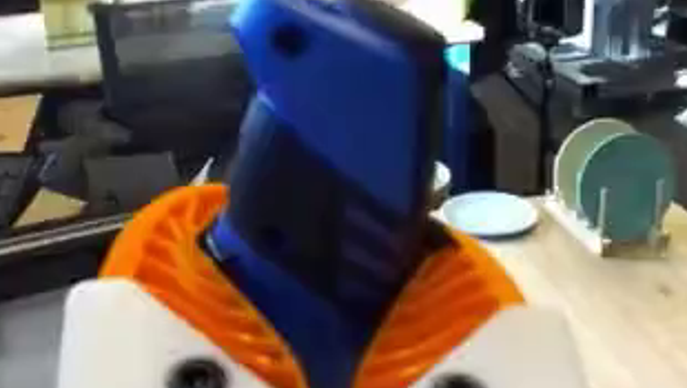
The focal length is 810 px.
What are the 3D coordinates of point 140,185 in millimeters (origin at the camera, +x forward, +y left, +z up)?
(1242, 313, 14)

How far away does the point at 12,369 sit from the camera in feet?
0.877

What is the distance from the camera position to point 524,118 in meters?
3.920

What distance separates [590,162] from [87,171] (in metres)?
0.809

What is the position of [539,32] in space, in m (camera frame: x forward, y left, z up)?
(4.597, -1.108, 0.920)

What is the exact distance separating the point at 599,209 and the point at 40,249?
2.353 ft

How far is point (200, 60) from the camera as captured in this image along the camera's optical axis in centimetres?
213.7

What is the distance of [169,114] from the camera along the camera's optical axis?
2093 mm

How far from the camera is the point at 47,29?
241.8 cm

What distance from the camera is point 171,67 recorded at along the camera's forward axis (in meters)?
2.106

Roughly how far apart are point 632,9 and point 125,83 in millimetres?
3033

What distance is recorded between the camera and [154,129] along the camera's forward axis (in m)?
2.072

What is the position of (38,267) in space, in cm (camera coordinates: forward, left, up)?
(26.6, 10.1, -2.4)

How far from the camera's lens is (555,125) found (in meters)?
3.878

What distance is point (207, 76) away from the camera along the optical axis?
2143 mm

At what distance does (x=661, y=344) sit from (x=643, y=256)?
0.168 meters
